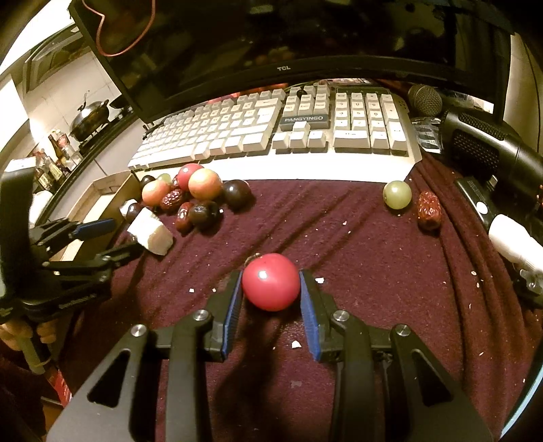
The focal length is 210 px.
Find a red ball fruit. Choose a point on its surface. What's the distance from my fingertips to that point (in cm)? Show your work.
Where the fingertips would meet: at (270, 281), depth: about 12.9 cm
Red ball fruit: at (270, 279), depth: about 10.6 cm
Ahead = object depth - fingertip depth = 10.6 - 12.9 = -2.3 cm
Right of the fingertips: about 0.0 cm
Down from the fingertips: about -0.8 cm
Straight-line distance = sqrt(ahead^2 + right^2 + down^2) = sqrt((-2.3)^2 + 0.0^2 + (-0.8)^2) = 2.4 cm
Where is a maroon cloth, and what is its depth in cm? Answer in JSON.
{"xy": [387, 272], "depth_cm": 11.2}
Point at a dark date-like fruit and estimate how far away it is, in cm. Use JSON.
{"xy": [428, 207], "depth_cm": 11.1}
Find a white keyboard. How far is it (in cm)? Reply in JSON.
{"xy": [268, 123], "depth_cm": 22.0}
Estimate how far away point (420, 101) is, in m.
0.185
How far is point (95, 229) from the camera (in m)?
0.169
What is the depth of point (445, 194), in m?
0.121
